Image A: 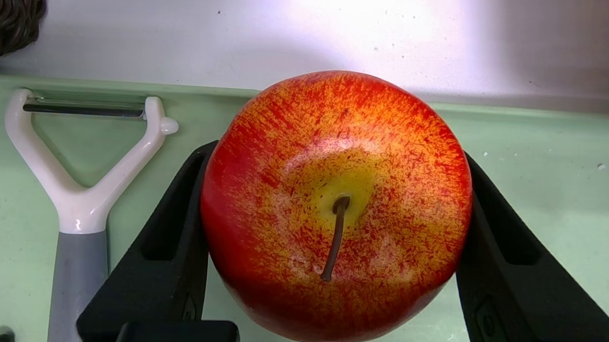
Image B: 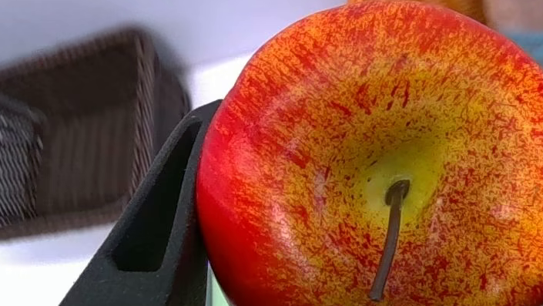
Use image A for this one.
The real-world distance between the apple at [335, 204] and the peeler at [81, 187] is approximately 0.125 m.
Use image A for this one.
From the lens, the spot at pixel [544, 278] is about 0.077 m away.
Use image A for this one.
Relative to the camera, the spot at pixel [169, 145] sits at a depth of 0.163 m.
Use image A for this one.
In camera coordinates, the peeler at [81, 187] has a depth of 0.152 m.
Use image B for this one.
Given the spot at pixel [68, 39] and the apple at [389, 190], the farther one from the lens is the spot at pixel [68, 39].
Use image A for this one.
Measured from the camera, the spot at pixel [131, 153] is 0.150 m away.
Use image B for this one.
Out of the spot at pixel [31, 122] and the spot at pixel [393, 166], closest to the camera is the spot at pixel [393, 166].
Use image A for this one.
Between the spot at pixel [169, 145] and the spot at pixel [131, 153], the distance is 0.018 m.
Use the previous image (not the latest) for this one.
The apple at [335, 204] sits 0.087 m from the camera.
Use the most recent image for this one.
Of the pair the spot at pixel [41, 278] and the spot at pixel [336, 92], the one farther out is the spot at pixel [41, 278].
